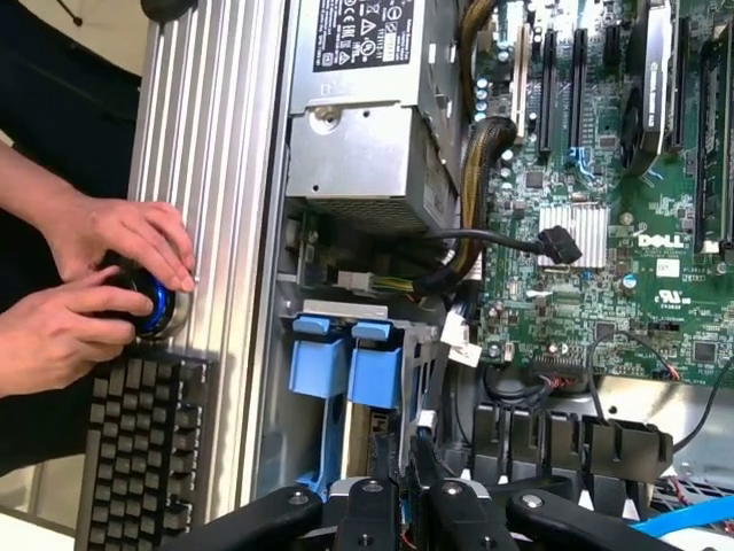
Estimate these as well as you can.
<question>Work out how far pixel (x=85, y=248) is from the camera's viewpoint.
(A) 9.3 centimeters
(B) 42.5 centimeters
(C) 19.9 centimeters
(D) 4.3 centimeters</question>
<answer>(B) 42.5 centimeters</answer>
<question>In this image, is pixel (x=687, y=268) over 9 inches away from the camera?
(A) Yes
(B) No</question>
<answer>(A) Yes</answer>
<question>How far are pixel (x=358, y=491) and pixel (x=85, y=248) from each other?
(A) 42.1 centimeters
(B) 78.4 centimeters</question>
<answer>(A) 42.1 centimeters</answer>
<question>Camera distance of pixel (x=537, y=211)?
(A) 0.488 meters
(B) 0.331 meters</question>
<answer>(B) 0.331 meters</answer>
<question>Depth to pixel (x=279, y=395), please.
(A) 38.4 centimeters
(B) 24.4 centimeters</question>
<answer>(B) 24.4 centimeters</answer>
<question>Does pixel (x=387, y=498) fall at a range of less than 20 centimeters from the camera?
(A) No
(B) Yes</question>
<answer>(B) Yes</answer>
